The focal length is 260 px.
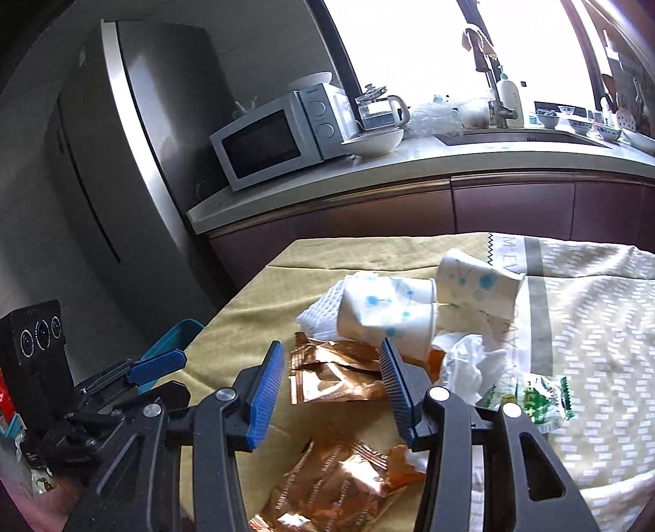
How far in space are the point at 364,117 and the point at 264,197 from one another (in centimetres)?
59.8

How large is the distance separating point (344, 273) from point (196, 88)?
3.405 feet

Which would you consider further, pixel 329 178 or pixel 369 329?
pixel 329 178

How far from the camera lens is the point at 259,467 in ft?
0.516

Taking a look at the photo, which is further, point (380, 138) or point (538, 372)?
point (380, 138)

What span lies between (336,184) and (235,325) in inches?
15.20

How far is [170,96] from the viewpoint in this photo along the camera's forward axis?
2.155ft

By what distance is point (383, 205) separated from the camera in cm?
56.6

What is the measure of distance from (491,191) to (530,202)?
0.109m

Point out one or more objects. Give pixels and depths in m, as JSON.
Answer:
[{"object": "green packet", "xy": [536, 398], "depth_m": 0.114}, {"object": "foil wrapper", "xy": [335, 377], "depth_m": 0.160}]

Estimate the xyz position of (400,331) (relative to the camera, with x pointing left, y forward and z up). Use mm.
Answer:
(-55, 181, -48)

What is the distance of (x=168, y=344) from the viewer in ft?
1.608

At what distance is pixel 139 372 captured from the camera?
6.31 inches

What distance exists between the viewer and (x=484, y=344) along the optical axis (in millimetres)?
167

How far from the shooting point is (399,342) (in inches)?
7.05

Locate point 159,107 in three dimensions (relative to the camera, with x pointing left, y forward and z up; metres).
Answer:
(0.581, 0.618, 0.566)

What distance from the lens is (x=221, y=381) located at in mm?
255

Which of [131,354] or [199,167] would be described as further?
[131,354]
